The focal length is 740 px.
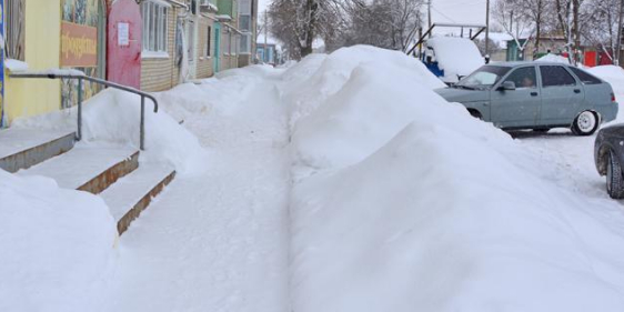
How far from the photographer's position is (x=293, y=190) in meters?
8.05

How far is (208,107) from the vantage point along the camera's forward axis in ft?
56.9

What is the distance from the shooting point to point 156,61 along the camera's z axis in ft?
63.0

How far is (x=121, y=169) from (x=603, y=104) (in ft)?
32.2

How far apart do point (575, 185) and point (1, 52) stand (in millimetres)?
7108

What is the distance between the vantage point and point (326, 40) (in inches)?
1784

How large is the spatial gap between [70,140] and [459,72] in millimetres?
16851

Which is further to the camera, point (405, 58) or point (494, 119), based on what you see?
point (405, 58)

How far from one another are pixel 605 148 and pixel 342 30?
111ft

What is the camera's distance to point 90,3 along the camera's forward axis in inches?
493

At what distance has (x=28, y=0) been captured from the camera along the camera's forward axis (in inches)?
375

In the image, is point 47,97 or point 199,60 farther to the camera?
point 199,60

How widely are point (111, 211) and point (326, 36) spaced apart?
1470 inches

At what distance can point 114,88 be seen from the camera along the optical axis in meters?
9.74

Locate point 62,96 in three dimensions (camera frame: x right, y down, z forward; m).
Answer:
(-3.77, -0.91, 11.07)

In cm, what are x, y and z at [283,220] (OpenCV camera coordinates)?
(-28, 63, 721)

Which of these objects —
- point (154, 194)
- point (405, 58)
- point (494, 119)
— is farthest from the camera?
point (405, 58)

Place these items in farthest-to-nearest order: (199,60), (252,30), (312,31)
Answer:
(252,30) > (312,31) > (199,60)

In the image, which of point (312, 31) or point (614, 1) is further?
point (614, 1)

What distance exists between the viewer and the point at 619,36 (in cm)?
5676

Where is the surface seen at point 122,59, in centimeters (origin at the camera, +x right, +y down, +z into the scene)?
(-378, -193, 1469)

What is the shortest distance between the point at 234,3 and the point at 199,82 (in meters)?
13.1

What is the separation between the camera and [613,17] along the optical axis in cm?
6316
